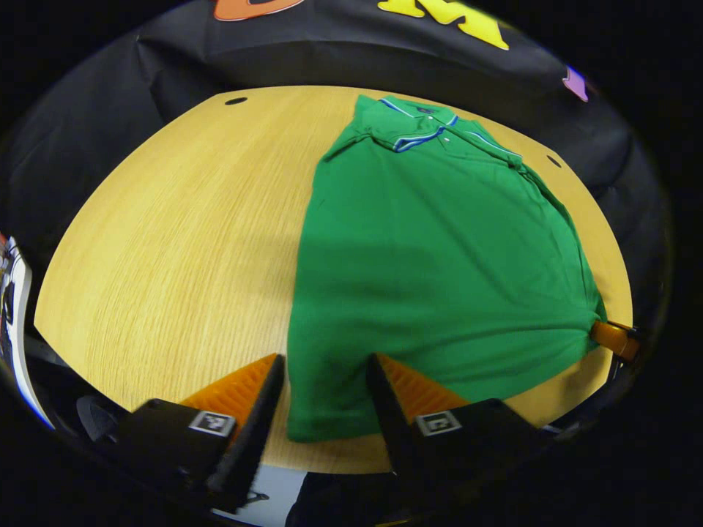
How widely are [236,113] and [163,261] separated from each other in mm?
358

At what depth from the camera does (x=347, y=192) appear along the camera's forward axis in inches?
8.08

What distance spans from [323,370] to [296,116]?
39.5cm

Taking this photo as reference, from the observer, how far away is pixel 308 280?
0.518ft

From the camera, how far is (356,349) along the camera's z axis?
137mm

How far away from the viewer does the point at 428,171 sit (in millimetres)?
233

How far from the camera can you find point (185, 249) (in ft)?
0.534

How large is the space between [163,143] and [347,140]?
0.332m

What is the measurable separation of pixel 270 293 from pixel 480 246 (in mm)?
179

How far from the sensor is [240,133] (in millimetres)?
265

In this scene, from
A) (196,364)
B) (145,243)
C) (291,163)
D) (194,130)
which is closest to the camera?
(196,364)

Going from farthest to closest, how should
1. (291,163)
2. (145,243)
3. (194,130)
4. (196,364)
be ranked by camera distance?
(194,130)
(291,163)
(145,243)
(196,364)

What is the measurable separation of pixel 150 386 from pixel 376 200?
0.854 feet

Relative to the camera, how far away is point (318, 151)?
0.800 feet

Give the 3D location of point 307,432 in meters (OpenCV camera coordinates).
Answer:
(-0.024, 0.119, 0.107)

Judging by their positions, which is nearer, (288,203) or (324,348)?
(324,348)

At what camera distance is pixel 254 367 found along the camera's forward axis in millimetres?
112

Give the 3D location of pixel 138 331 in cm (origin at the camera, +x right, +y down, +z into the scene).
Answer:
(-16.8, 6.3, 12.0)

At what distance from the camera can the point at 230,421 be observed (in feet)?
0.194

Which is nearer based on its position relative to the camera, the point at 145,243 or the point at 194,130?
the point at 145,243

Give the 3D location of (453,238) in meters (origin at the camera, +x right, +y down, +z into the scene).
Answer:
(0.088, -0.024, 0.187)

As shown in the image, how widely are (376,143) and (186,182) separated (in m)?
0.234

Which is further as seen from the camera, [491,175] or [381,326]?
[491,175]
